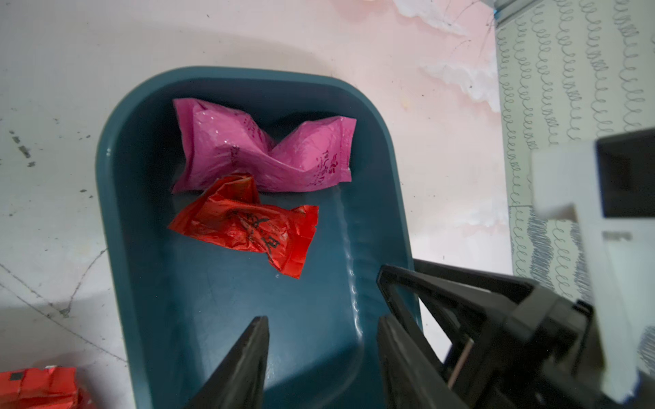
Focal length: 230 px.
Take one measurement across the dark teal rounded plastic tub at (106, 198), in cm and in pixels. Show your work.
Actual size ~ 17.2 cm
Edge pixels: (105, 237), (408, 237)
Apparent size = 408 - 105 = 303 px
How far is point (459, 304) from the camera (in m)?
0.13
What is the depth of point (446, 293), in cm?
13.0
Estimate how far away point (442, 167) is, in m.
0.29
